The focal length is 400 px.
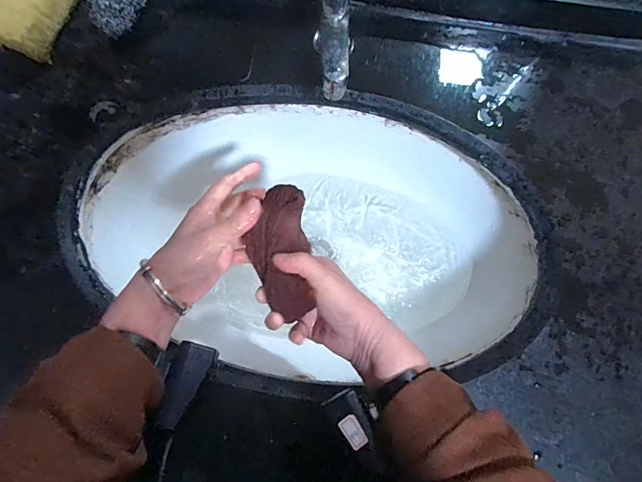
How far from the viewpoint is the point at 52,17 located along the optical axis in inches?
17.34

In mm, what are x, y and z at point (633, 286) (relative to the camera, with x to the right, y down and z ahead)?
(324, 47, 420)

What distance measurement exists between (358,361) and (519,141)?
305 mm

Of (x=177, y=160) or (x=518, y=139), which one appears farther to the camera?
(x=177, y=160)

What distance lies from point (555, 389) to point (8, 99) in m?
0.654

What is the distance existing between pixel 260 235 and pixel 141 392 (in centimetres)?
16.2

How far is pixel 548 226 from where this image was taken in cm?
43.6

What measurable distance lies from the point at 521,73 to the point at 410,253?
0.840 feet

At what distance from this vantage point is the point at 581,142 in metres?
0.452

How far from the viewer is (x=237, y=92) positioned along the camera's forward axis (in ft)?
1.522

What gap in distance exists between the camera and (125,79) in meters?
0.459

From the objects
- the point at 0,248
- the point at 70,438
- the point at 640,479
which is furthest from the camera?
the point at 0,248

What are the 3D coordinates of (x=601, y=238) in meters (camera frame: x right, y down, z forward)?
(0.297, -0.002, 0.429)

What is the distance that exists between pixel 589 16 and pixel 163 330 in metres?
0.554

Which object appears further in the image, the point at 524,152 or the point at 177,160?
the point at 177,160

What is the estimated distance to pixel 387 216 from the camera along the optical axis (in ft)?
1.898

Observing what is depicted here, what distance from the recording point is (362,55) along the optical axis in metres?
0.462

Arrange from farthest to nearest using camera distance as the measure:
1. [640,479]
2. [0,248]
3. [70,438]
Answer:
[0,248]
[640,479]
[70,438]

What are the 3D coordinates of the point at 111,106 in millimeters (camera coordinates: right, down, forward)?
(-237, -151, 455)

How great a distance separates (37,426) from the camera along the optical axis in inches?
10.65

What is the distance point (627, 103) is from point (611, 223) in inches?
5.64

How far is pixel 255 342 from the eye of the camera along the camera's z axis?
51.1cm

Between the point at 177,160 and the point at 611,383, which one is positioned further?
the point at 177,160
